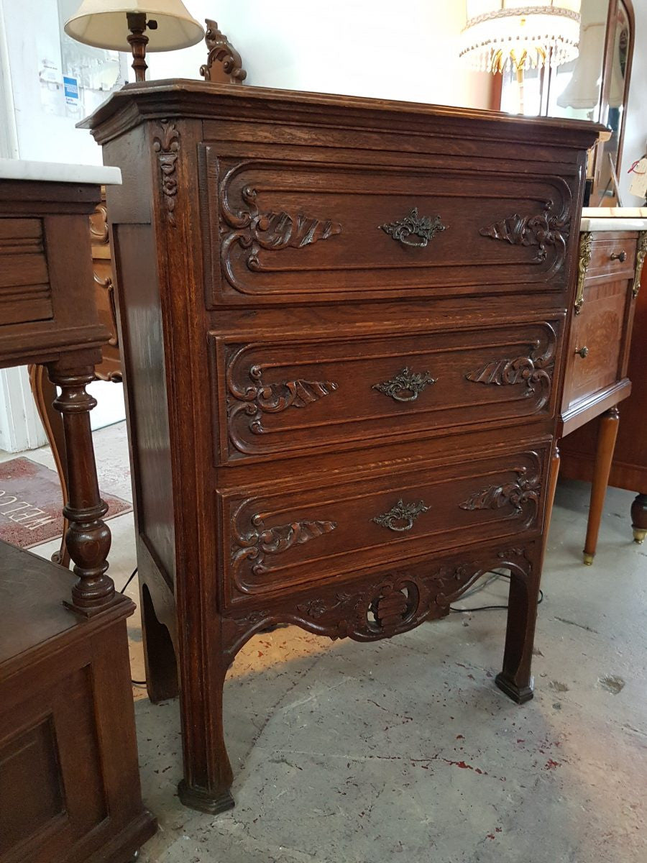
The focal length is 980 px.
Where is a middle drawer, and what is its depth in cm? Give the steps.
Location: (376, 385)
Opposite edges: (213, 404), (555, 362)
Apparent size = √((555 − 213)² + (404 − 362)²) = 345 px
Physical size ≈ 59.3 cm
Distance from the camera = focal length × physical size ÷ apparent size = 980 × 59.3 ÷ 345 = 168.4 cm
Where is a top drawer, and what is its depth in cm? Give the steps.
Location: (379, 232)
Opposite edges: (208, 229), (569, 232)
Apparent size = √((569 − 208)² + (232 − 229)²) = 361 px
Physical size ≈ 59.0 cm
Distance from the camera = focal length × physical size ÷ apparent size = 980 × 59.0 ÷ 361 = 160.2 cm
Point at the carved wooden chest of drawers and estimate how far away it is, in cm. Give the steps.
Location: (331, 366)
Opposite edges: (227, 806), (366, 102)
Apparent size = √((366 − 227)² + (806 − 102)²) = 718 px
Physical size ≈ 122.4 cm
Distance from the camera = focal length × physical size ÷ apparent size = 980 × 122.4 ÷ 718 = 167.1 cm
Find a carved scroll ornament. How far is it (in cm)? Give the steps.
Location: (385, 598)
Opposite edges: (230, 637), (530, 562)
Apparent size = √((530 − 230)² + (637 − 562)²) = 309 px
Physical size ≈ 58.7 cm
Distance from the camera = focal length × physical size ÷ apparent size = 980 × 58.7 ÷ 309 = 186.2 cm
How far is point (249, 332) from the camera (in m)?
1.545
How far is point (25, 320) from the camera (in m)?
1.392
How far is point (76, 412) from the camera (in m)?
1.486
